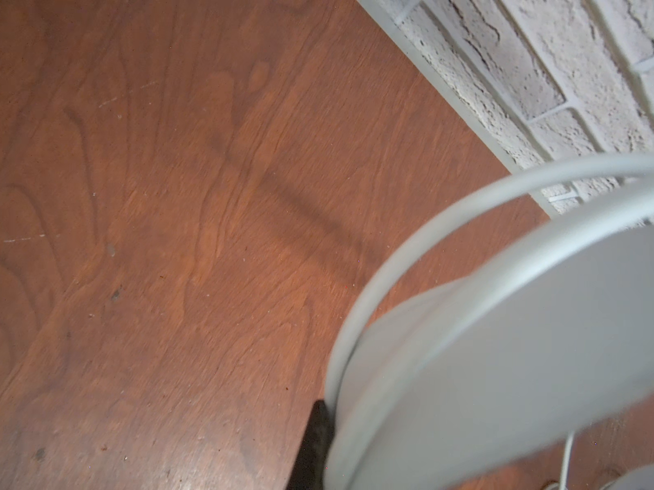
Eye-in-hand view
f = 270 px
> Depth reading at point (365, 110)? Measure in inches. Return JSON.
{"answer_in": 10.4}
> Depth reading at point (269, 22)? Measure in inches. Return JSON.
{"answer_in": 9.1}
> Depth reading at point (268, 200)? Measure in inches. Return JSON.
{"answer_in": 8.8}
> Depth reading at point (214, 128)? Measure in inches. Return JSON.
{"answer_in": 8.3}
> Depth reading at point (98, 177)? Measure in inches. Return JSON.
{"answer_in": 7.1}
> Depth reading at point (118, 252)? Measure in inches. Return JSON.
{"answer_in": 7.2}
